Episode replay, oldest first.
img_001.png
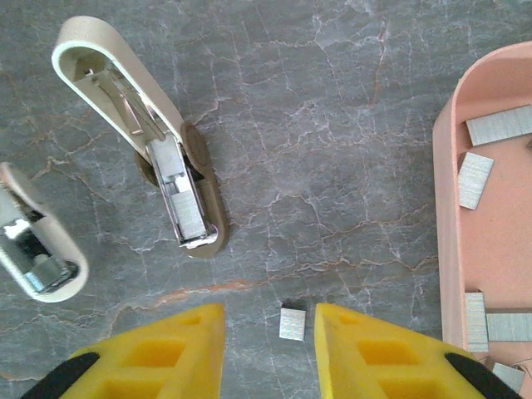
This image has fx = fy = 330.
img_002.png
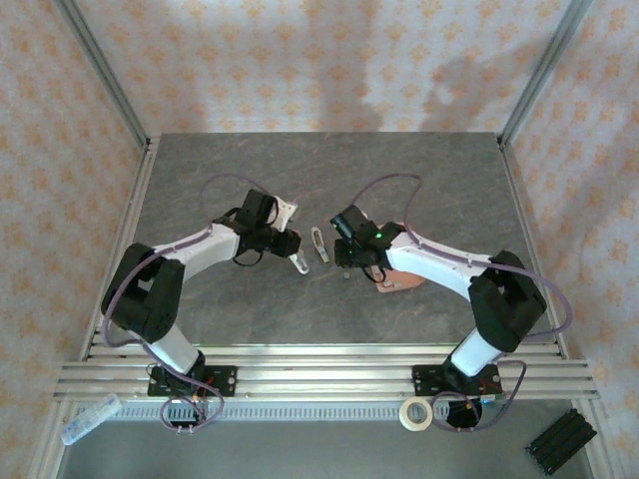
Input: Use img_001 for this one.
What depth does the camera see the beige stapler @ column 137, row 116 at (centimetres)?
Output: approximately 14 cm
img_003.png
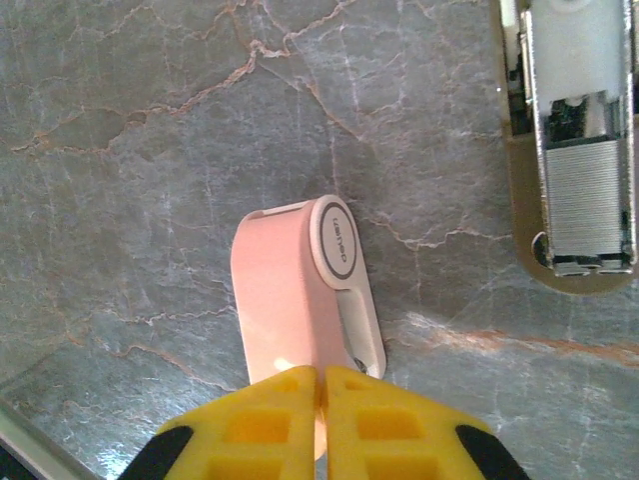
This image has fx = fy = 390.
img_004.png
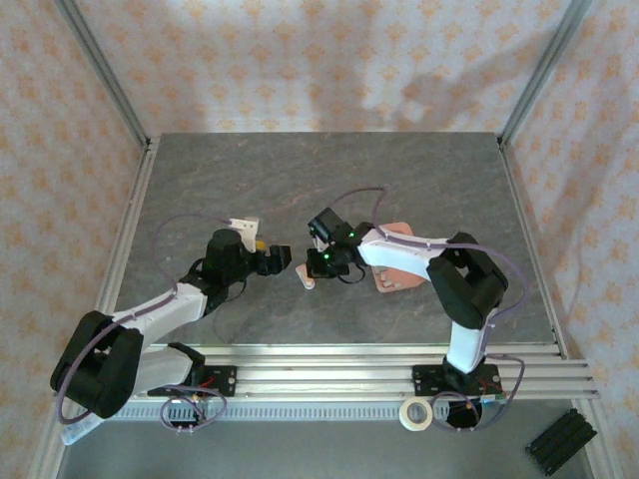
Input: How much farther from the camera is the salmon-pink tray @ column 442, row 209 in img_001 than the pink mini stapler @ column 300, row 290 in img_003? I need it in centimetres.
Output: 4 cm
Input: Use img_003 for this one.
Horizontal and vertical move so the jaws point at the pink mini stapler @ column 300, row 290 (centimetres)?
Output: 1 cm left; 2 cm up
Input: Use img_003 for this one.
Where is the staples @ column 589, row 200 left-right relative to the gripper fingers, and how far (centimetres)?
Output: 5 cm right
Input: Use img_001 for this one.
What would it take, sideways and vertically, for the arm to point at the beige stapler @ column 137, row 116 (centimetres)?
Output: 6 cm left; 4 cm up
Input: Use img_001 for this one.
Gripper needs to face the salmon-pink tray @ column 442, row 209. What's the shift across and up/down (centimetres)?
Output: 7 cm right; 1 cm up
